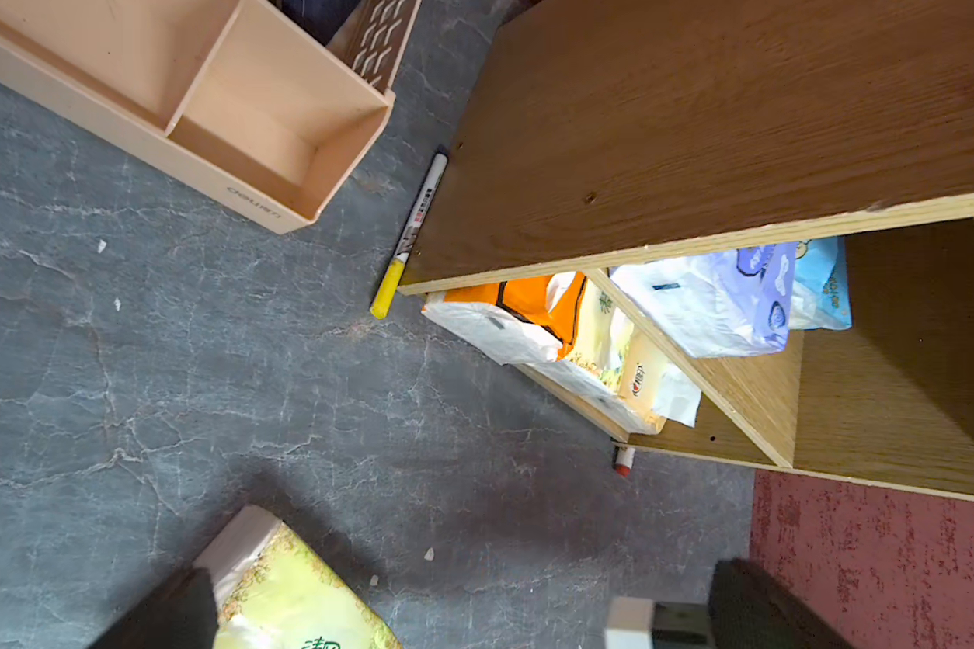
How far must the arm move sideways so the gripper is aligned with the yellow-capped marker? left by 44 millimetres
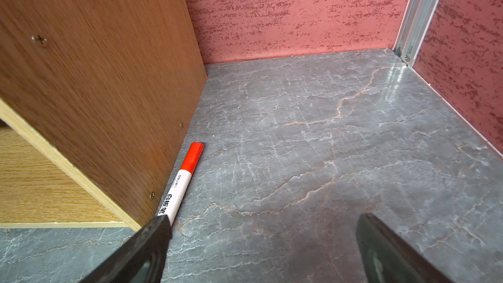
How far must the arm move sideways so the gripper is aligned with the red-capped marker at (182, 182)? left by 85 millimetres
